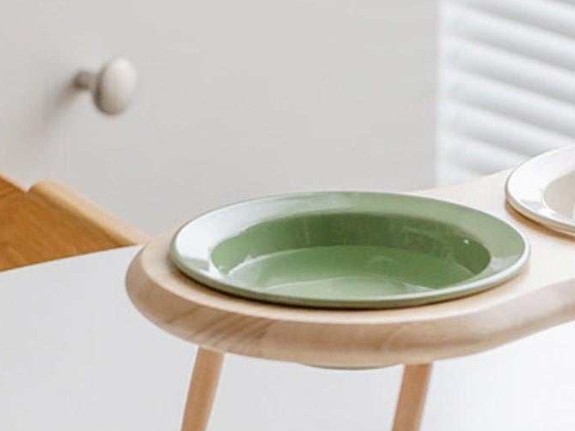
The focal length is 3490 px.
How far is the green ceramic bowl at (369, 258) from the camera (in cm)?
148.2
